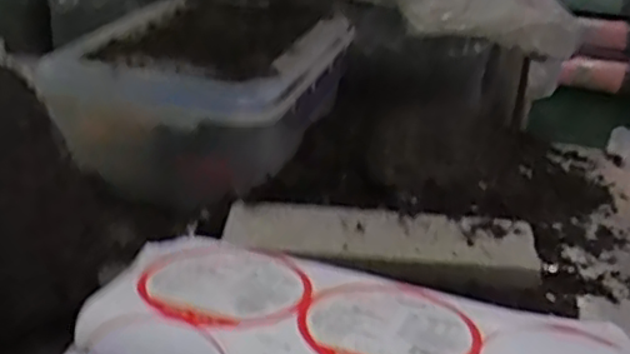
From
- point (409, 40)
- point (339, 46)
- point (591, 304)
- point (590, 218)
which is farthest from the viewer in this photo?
point (409, 40)

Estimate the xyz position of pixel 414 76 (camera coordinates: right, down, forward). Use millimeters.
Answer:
(167, -168, 1285)

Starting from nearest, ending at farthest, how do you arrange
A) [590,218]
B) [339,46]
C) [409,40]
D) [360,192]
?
[360,192] < [590,218] < [339,46] < [409,40]

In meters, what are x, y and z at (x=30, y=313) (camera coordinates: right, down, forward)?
(-0.231, 0.111, 0.626)

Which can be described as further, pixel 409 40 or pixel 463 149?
pixel 409 40

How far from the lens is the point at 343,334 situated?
2.028 feet

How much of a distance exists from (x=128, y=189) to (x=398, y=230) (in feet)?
1.011

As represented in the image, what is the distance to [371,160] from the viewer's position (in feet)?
3.015

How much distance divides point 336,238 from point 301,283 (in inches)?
4.13

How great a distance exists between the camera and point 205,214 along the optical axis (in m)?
0.838

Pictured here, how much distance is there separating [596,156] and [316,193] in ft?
1.808

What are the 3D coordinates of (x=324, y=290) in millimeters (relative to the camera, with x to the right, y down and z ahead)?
(8, 102, 678)

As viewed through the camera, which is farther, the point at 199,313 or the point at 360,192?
the point at 360,192

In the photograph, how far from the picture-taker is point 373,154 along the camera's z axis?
93.0 centimetres

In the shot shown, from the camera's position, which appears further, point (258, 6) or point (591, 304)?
point (258, 6)

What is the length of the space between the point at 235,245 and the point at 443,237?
220 mm

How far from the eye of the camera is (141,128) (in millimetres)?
845

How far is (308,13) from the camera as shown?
1.183m

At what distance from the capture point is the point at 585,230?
936mm

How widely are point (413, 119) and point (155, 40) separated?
1.107 ft

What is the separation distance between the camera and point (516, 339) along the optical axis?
0.669 m

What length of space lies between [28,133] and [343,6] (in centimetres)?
71.4

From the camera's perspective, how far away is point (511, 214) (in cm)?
90.5
